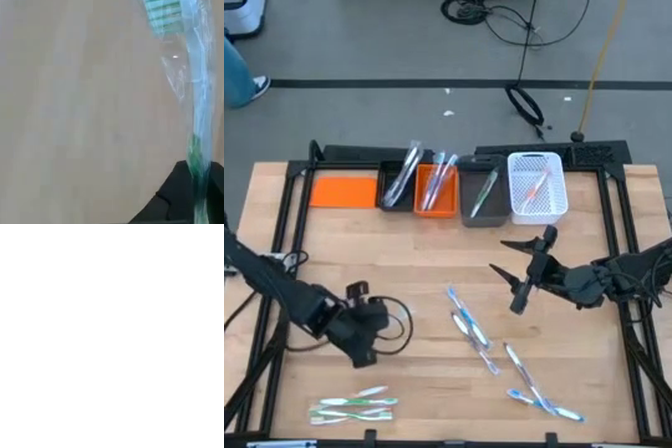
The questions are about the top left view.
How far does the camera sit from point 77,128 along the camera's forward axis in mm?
203

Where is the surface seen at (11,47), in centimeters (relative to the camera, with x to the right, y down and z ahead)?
(-7.5, -4.9, 23.2)

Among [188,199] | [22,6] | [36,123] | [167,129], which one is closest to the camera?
[188,199]

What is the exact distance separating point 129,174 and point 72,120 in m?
0.057

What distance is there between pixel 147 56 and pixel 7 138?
0.118m

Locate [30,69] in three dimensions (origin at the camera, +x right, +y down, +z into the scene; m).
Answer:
(-0.060, -0.031, 0.223)

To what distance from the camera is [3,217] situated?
20.2 centimetres

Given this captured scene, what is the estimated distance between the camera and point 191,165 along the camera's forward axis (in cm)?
9.4

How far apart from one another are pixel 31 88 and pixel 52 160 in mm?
57

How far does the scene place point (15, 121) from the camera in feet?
0.711

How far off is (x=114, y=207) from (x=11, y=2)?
0.181 m

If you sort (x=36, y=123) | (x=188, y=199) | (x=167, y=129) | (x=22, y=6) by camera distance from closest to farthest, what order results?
(x=188, y=199) < (x=167, y=129) < (x=36, y=123) < (x=22, y=6)

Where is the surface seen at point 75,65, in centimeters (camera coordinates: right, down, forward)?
(-2.6, -3.5, 21.5)

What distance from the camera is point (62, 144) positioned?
20.3 centimetres

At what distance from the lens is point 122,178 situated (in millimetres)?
187

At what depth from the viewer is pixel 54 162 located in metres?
0.202

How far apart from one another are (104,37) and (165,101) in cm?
6.9

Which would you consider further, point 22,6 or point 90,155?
point 22,6

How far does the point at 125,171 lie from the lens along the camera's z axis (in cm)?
18.7

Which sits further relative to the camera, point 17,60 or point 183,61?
point 17,60

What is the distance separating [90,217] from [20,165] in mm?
62

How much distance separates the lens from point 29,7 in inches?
9.32

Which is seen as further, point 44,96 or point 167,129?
point 44,96
